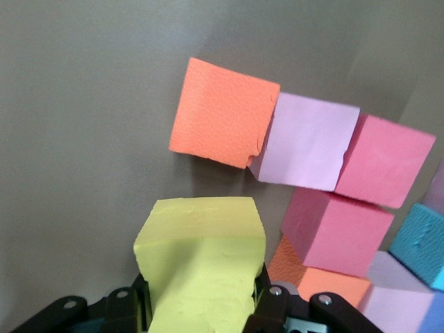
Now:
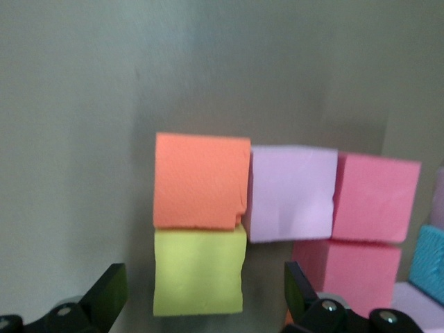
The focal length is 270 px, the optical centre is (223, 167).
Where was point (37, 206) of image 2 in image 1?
[52, 116]
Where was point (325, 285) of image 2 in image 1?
[317, 235]
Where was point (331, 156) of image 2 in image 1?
[353, 113]
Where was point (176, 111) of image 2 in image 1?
[204, 43]
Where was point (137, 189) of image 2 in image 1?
[153, 117]
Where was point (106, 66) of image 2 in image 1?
out of view
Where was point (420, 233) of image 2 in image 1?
[412, 210]
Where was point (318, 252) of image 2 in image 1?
[317, 203]
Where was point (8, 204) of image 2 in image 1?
[24, 109]
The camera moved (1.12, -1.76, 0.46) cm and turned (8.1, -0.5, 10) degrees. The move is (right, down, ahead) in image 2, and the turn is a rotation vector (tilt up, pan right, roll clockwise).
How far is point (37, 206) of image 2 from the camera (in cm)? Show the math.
Same point in image 1: (52, 116)
Lens distortion: small
With the camera's turn undone = (52, 116) rotated by (-8.1, 0.5, -10) degrees = (54, 184)
Parallax in y = 184 - 206 = -22 px
Pixels from centre = 184 - 167 = 17 px
Depth = (focal length * move down - pixels from centre * move ahead) / parallax = (270 * (-1.76) - 17 * 0.46) / (-22) = (-475.2 - 7.82) / (-22) = -483.02 / (-22) = 22.0 cm
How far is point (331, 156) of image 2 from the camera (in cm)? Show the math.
Same point in image 1: (353, 113)
Lens distortion: small
With the camera's turn undone = (353, 113) rotated by (-8.1, 0.5, -10) degrees = (345, 130)
Parallax in y = 130 - 156 = -26 px
Pixels from centre = 130 - 167 = -37 px
Depth = (focal length * move down - pixels from centre * move ahead) / parallax = (270 * (-1.76) - (-37) * 0.46) / (-26) = (-475.2 - (-17.02)) / (-26) = -458.18 / (-26) = 17.6 cm
